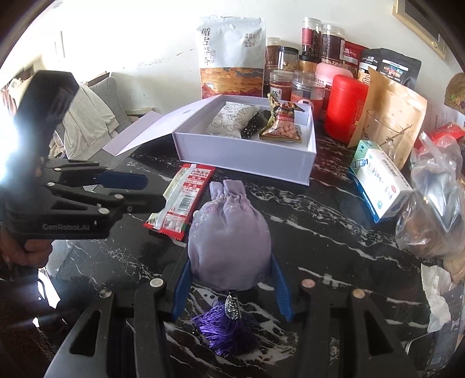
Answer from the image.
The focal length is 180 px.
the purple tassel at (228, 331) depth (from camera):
0.107 m
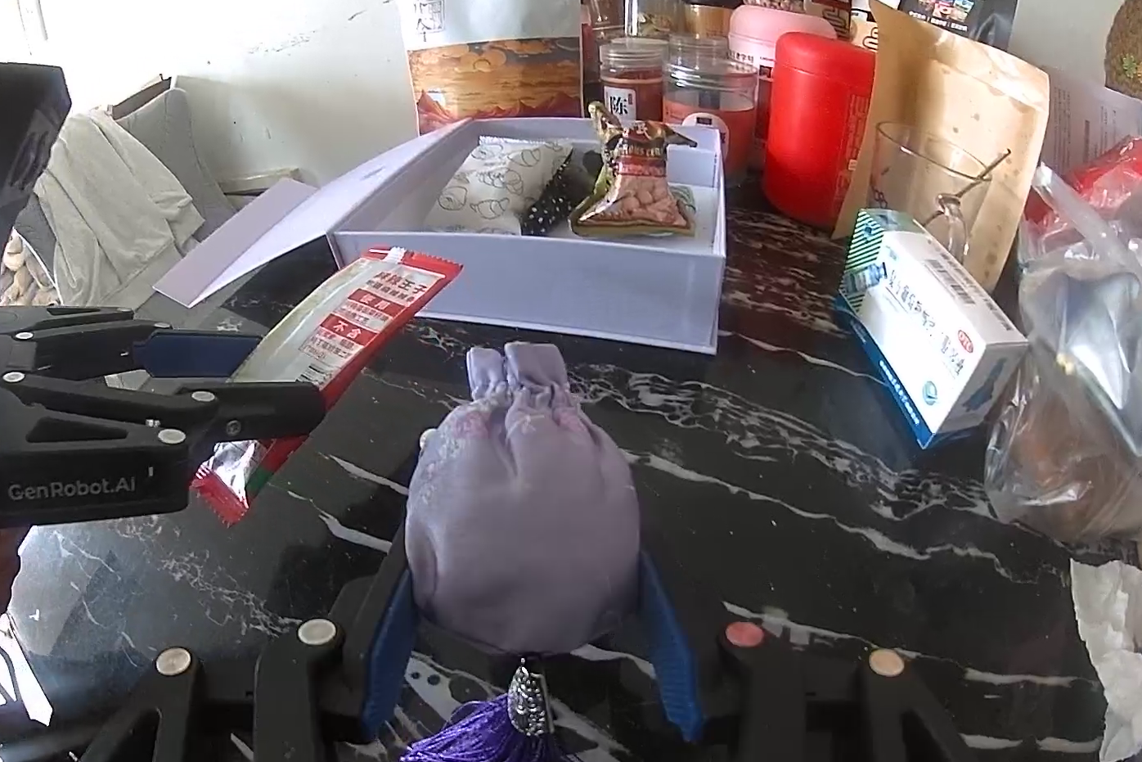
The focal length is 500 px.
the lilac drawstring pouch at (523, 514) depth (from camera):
0.099 m
